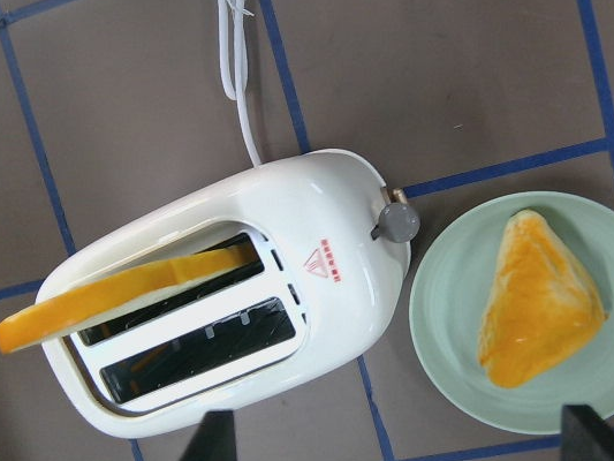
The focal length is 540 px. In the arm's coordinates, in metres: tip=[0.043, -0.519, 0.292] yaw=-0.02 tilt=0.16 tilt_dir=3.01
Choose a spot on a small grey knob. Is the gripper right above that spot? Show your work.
Small grey knob: pixel (400, 224)
Spot straight below the gripper: (425, 266)
Gap right in the picture ≈ -0.010 m
Gap up in the picture ≈ 0.044 m
Picture right, in the arm's axes = (cos(yaw), sin(yaw)) = (cos(-0.02), sin(-0.02)) = (1.000, -0.020)
Picture up, in the arm's axes = (-sin(yaw), cos(yaw)) = (0.020, 1.000)
Move = gap right · picture right + gap up · picture up = -0.010 · (1.000, -0.020) + 0.044 · (0.020, 1.000) = (-0.009, 0.044) m
Target = tip + move = (0.043, -0.519) + (-0.009, 0.044) = (0.034, -0.475) m
Length of the move = √((-0.009)² + 0.044²) = 0.045 m
Lined up (within 0.02 m)? 0.045 ≥ 0.02, so no
